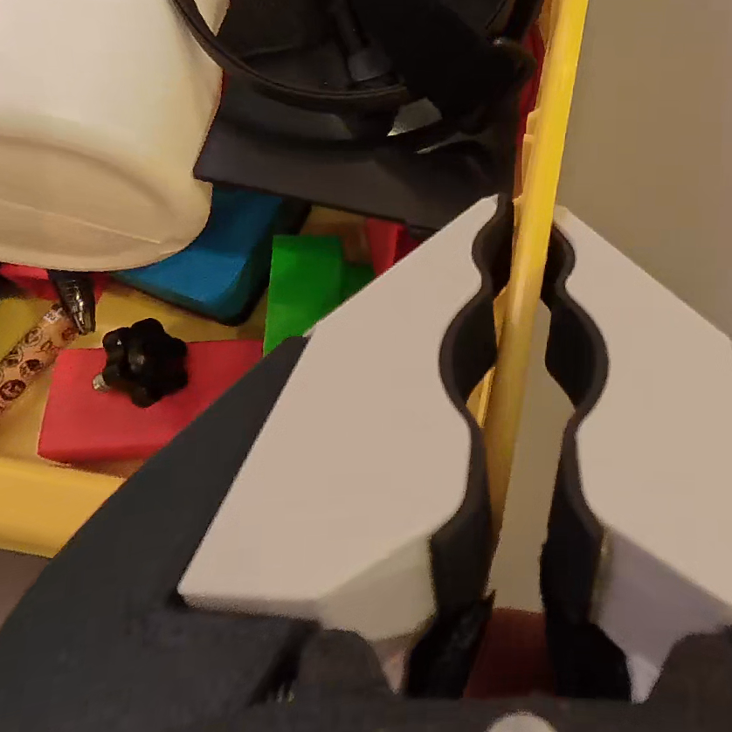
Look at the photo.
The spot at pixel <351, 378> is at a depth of 92 mm.
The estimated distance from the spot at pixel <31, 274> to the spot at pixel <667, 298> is 193 mm.
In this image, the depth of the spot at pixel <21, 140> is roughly 157 mm.
